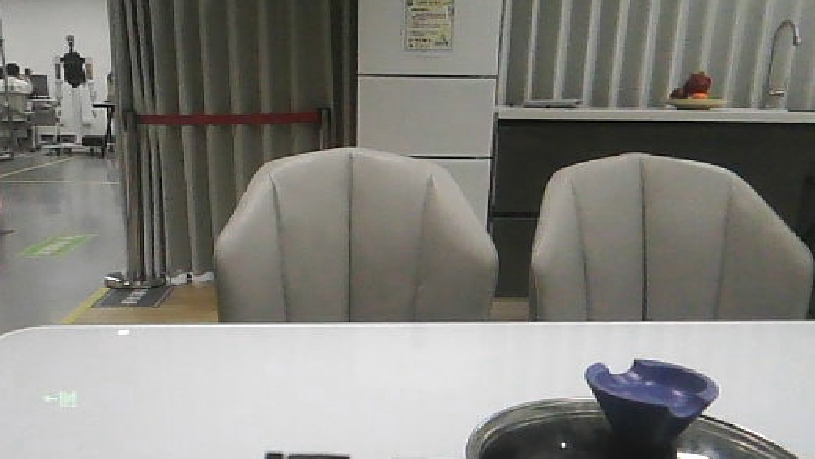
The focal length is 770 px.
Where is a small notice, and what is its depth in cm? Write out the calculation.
Location: (429, 18)
Opposite edges: (406, 17), (453, 19)
Apparent size = √((453 - 406)² + (19 - 17)²) = 47 px
Actual size ≈ 18.0 cm
Depth = focal length · actual size / apparent size = 770 · 18.0 / 47 = 294.9 cm
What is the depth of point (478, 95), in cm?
302.7
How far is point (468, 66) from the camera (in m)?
3.001
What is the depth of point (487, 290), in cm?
128.4
